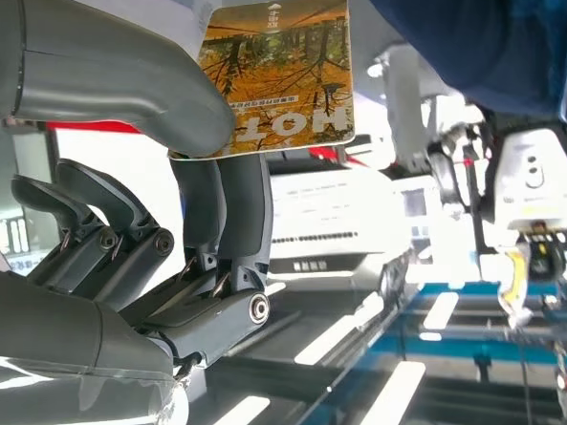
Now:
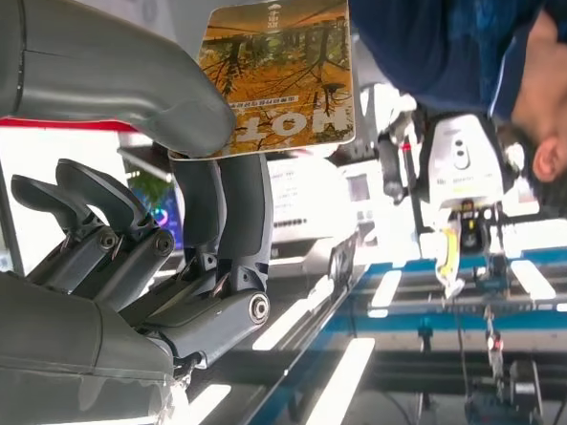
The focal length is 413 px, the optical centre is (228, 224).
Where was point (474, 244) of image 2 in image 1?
[545, 270]
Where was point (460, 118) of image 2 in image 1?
[534, 132]
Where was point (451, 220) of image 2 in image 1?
[520, 242]
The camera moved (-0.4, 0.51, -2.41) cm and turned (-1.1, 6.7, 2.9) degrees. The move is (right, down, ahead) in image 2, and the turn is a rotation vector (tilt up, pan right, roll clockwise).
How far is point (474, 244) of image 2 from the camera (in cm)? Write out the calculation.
In image 1: (545, 270)
Lens distortion: small
Without the rotation = (545, 270) rotated by (1.1, -6.7, -2.9) degrees = (475, 245)
Disparity in x = 475 - 474 = 1 px, too small to triangulate
Depth by eye: about 168.1 cm
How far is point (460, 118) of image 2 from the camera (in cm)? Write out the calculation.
In image 1: (534, 132)
Lens distortion: small
Without the rotation = (534, 132) rotated by (1.1, -6.7, -2.9) degrees = (461, 118)
Disparity in x = 461 - 460 = 1 px, too small to triangulate
Depth by eye: about 148.7 cm
